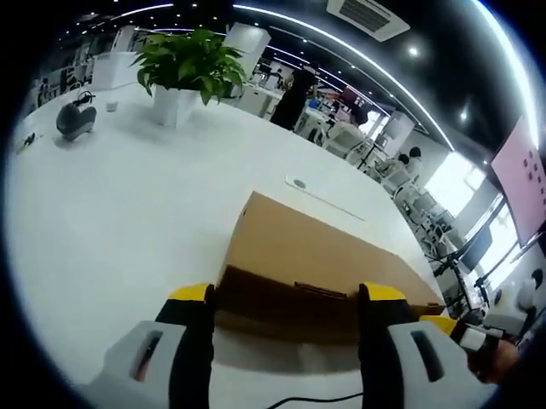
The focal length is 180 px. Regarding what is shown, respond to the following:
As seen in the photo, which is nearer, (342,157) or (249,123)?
(249,123)

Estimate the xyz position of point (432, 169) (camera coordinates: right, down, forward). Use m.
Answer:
(4.454, -1.153, 3.900)

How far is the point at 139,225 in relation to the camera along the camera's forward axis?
20.1cm

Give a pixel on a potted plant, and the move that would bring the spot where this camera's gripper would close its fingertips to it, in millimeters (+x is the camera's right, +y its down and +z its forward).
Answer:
(186, 67), offset (-221, -373, 150)

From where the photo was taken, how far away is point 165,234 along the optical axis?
0.217 meters

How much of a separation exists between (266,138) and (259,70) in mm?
5957

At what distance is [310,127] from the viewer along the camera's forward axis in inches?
111.80

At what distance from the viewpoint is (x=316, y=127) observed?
106.61 inches

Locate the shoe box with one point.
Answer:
(320,256)

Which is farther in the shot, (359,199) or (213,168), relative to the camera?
(359,199)

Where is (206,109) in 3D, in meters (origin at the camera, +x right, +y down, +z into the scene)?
(-0.349, -0.449, 0.681)

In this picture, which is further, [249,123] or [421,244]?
[421,244]

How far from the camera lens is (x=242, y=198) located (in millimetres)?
358

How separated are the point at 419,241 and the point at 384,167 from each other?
1970 mm

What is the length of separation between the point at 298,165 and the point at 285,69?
6.325 m

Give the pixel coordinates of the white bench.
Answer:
[110, 221]

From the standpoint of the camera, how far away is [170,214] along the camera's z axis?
246 millimetres

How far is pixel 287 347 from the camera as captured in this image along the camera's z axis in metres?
0.180

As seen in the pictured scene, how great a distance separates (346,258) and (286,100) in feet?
8.994

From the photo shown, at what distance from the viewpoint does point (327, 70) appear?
15.882 ft
